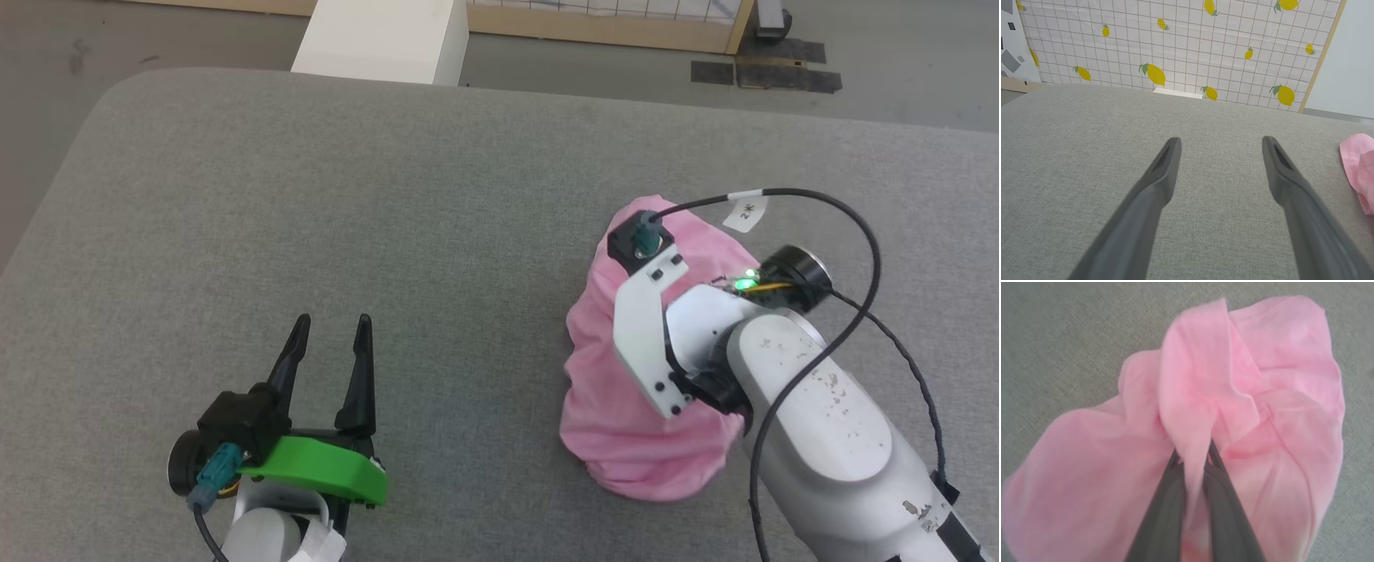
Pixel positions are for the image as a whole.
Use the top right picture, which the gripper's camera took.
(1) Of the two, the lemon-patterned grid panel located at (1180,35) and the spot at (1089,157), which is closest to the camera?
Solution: The spot at (1089,157).
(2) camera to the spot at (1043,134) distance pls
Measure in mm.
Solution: Roughly 286 mm.
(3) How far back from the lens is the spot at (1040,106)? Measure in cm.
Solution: Roughly 35.0 cm.
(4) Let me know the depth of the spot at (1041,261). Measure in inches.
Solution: Roughly 6.5 in.
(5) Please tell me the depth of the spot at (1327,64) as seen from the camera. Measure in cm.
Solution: Roughly 83.5 cm.
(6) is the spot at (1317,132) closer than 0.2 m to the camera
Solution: No.
